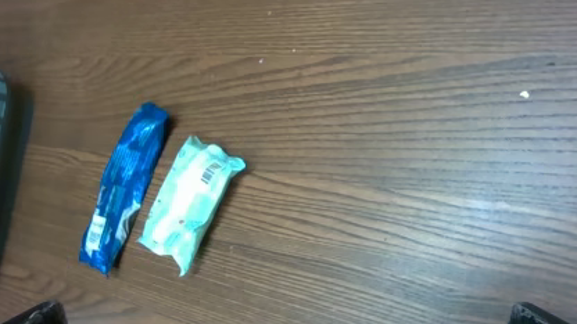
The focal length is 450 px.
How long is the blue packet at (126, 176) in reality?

Estimated 19.0 cm.

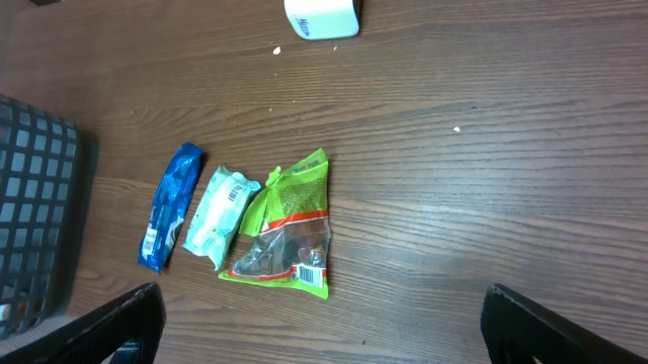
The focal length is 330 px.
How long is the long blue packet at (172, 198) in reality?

Estimated 19.0 cm.

